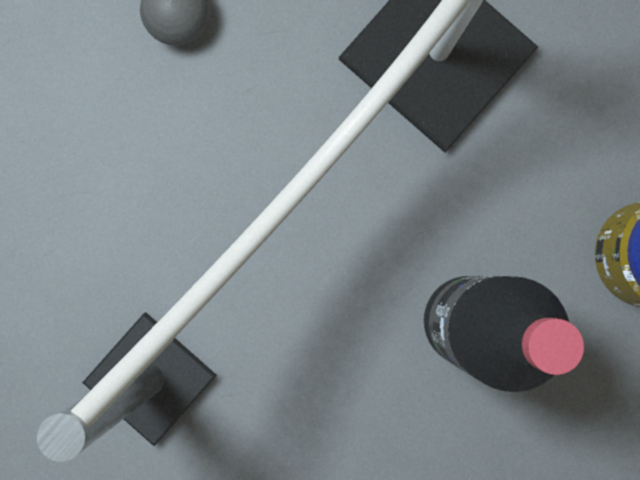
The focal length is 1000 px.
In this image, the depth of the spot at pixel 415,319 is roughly 84.5 centimetres.
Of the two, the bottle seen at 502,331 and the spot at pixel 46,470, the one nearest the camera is the bottle seen at 502,331.
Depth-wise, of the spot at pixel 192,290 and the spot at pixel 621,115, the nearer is the spot at pixel 192,290.
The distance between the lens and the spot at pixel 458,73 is 83.8 centimetres.
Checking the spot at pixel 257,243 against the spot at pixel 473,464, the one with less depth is the spot at pixel 257,243.
